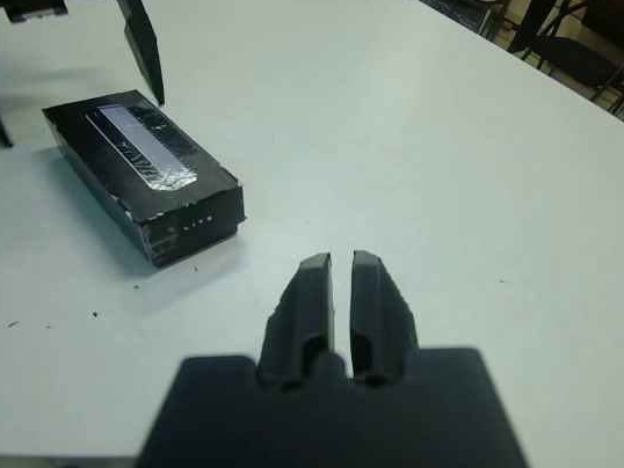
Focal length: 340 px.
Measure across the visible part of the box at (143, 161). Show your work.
Physical span ≈ 11.3 cm
Edges: (91, 99), (212, 243)
Span in pixels = √((212 - 91)² + (243 - 99)²) = 188 px
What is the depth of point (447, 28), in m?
0.514
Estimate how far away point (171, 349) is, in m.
0.158
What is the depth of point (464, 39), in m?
0.498
